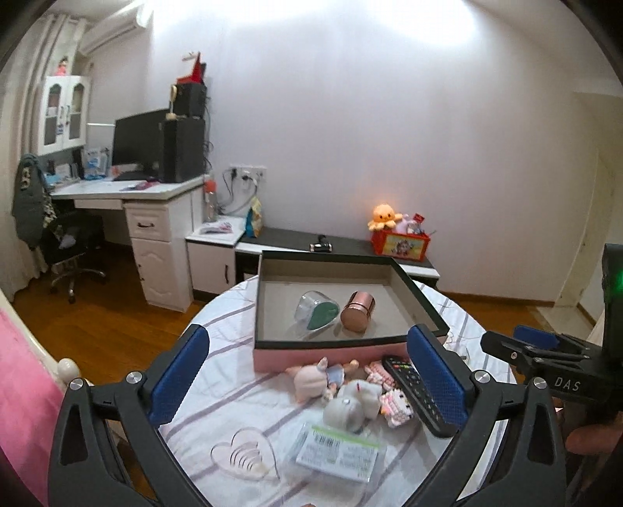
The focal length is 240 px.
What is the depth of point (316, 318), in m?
0.332
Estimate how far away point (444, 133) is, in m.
1.226
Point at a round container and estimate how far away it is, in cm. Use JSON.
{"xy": [355, 316], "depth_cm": 35.3}
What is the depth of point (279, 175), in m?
1.431
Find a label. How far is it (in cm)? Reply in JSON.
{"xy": [338, 454], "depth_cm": 16.3}
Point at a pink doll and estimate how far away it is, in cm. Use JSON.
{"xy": [314, 381], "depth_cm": 24.5}
